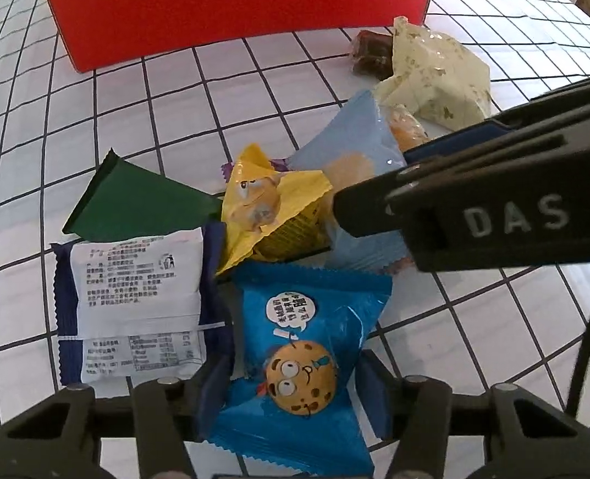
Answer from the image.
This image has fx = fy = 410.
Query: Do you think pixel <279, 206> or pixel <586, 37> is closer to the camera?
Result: Pixel <279, 206>
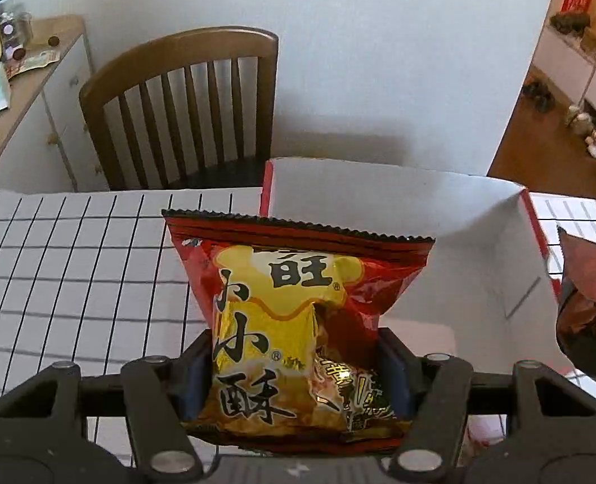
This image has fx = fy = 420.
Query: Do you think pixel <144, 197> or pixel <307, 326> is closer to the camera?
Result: Pixel <307, 326>
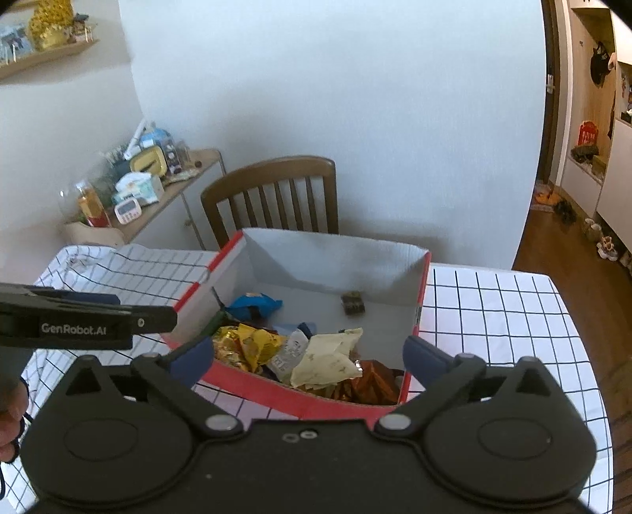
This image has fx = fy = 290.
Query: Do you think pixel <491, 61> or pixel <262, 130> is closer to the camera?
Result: Pixel <491, 61>
